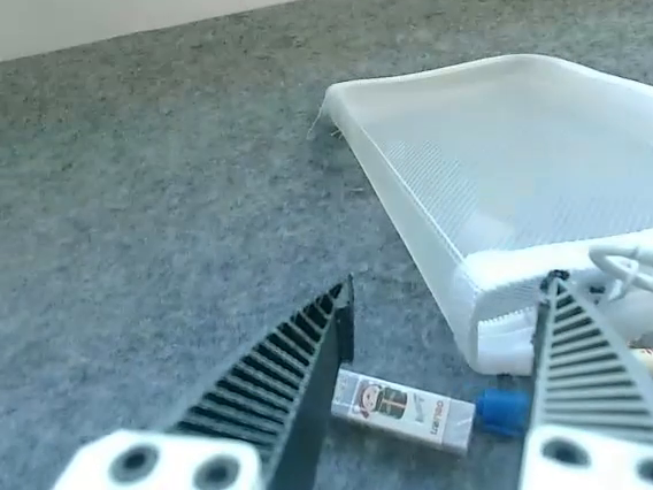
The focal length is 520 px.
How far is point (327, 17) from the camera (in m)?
0.40
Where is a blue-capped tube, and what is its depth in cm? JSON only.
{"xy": [502, 412], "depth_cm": 18.8}
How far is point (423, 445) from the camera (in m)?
0.19
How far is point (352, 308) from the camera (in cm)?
12.8
